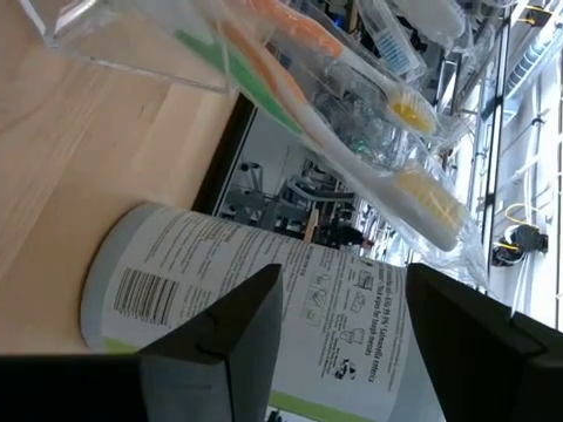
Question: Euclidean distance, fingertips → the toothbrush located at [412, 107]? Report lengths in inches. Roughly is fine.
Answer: 5

